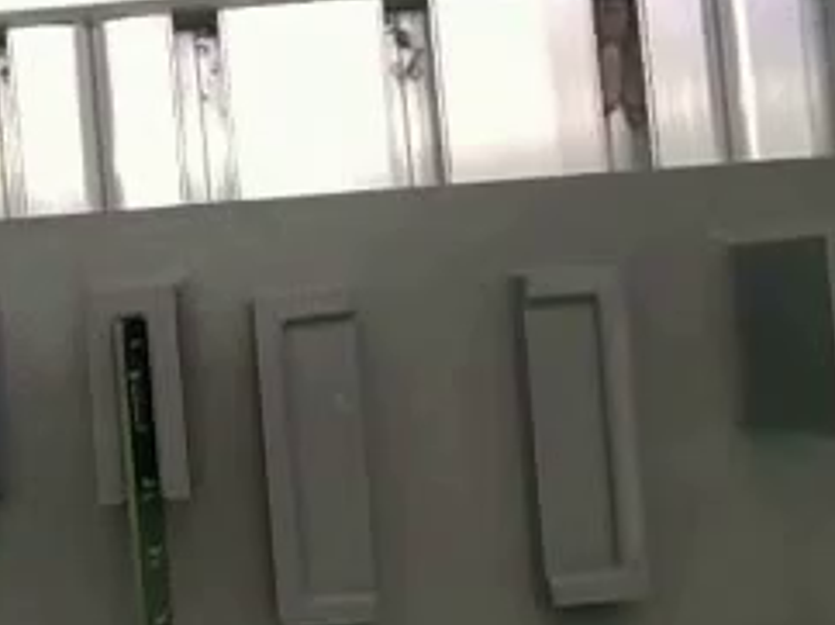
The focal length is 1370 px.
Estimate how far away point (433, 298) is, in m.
0.248
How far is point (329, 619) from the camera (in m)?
0.236
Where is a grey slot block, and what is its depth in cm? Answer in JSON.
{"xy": [571, 322], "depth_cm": 24.0}
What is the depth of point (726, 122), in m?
0.259
